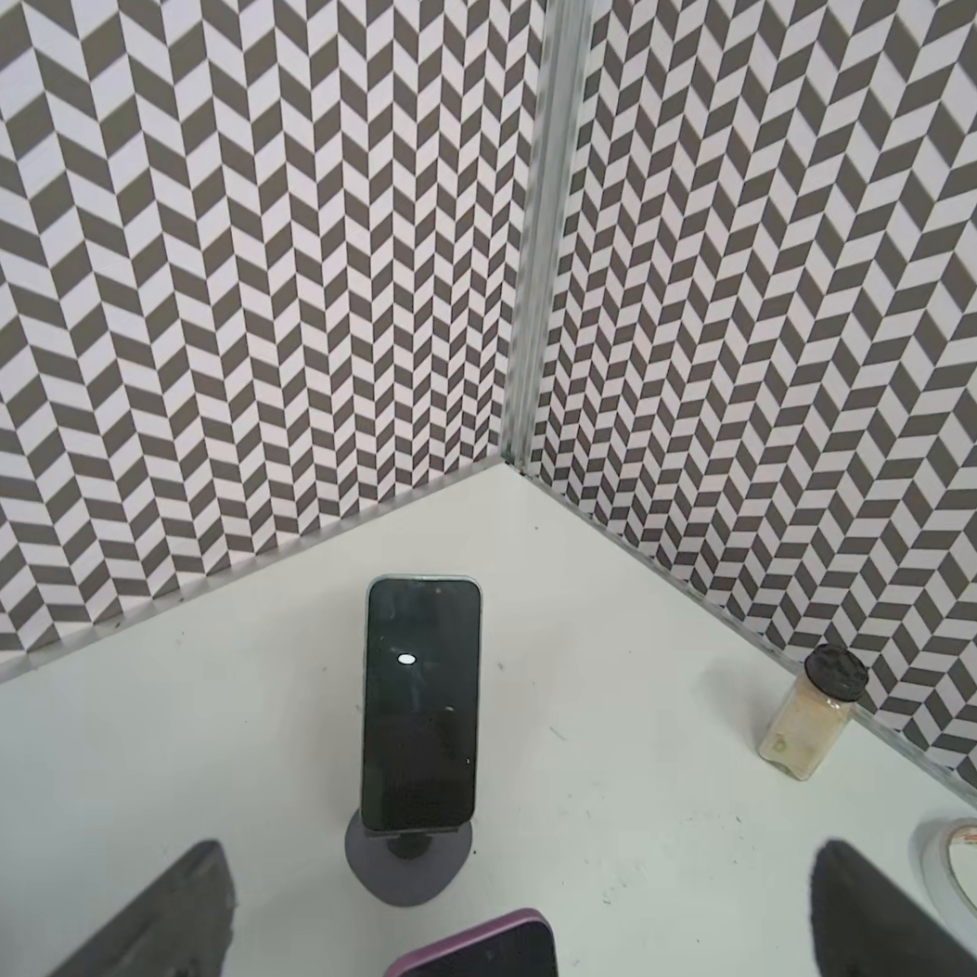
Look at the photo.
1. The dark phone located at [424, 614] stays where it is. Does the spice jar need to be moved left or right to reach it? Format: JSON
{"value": "left"}
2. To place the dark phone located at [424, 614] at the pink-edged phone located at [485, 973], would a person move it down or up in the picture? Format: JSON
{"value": "down"}
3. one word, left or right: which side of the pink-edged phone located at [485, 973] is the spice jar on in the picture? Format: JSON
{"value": "right"}
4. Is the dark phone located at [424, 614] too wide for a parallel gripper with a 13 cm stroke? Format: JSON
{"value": false}
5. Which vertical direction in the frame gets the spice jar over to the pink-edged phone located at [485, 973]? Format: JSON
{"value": "down"}
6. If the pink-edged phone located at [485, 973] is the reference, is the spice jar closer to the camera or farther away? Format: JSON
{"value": "farther"}
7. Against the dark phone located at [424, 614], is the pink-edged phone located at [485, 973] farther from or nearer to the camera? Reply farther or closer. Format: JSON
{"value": "closer"}
